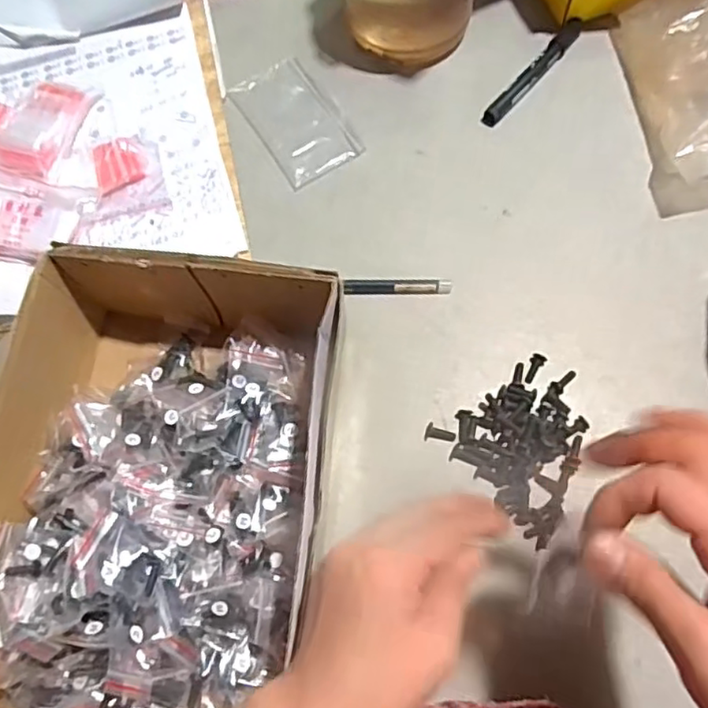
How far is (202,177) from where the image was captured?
1.781 ft

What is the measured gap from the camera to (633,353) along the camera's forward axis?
1.579ft

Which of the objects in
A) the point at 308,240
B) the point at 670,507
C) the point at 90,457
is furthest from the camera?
the point at 308,240

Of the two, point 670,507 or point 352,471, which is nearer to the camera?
point 670,507

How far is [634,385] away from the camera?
471 millimetres

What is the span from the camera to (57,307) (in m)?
0.433

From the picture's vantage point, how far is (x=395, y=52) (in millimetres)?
580

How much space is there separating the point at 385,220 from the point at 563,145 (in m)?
0.170

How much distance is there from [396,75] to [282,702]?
51.9 cm

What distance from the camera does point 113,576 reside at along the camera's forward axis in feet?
1.292

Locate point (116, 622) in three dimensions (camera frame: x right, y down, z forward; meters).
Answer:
(-0.148, 0.167, 0.389)

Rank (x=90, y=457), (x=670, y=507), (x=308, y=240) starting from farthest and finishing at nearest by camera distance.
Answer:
(x=308, y=240), (x=90, y=457), (x=670, y=507)

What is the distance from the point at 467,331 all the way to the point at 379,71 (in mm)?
271

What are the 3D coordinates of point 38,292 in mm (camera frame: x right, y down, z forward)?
(-205, -40, 409)

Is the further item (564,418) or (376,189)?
(376,189)

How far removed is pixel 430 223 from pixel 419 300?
0.073 metres

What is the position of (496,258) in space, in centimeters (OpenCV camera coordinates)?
(11.6, -7.8, 51.2)

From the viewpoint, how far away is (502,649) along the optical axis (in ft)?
1.329

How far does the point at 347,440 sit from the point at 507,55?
387 millimetres

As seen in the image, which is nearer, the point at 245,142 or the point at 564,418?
the point at 564,418

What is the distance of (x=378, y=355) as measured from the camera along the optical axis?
488 mm

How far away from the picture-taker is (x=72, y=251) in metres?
0.419

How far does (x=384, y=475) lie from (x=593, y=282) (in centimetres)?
22.7
